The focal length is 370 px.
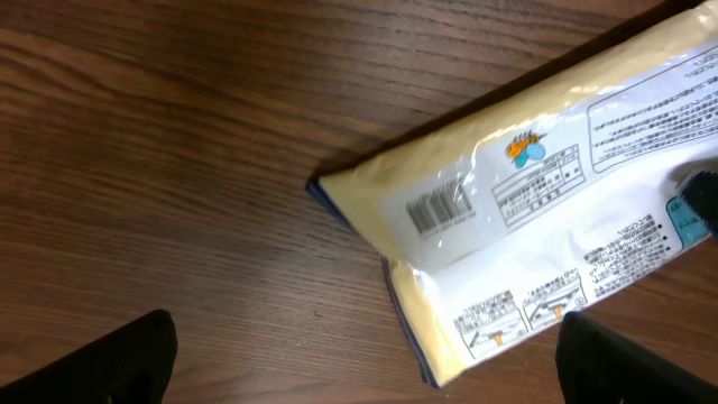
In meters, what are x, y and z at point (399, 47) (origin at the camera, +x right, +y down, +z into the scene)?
(0.017, -0.066, 0.155)

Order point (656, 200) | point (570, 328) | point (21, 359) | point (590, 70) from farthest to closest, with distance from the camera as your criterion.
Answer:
point (21, 359), point (656, 200), point (590, 70), point (570, 328)

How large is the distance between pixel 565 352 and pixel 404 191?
0.292 feet

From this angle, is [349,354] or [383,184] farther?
[349,354]

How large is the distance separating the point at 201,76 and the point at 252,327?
136 mm

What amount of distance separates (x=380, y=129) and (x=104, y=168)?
0.127 meters

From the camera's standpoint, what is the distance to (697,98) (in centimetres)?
14.8

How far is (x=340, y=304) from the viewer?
0.207 m

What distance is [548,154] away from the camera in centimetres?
15.5

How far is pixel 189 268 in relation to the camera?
0.189 meters

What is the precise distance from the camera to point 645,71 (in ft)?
0.471

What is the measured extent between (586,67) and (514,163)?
0.048 meters

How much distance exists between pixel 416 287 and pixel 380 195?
0.190ft

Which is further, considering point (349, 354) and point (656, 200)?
point (349, 354)

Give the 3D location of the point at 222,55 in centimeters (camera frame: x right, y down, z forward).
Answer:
(-5.7, -6.1, 15.0)

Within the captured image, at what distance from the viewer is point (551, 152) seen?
15.5cm

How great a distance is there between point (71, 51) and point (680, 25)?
0.242 m

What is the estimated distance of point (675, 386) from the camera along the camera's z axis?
0.193 feet

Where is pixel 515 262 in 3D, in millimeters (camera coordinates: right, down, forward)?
(80, 30, 186)

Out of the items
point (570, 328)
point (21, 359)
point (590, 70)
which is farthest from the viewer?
point (21, 359)

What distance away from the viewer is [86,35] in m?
0.142

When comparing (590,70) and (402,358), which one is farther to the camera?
(402,358)

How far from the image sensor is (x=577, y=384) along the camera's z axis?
3.33 inches
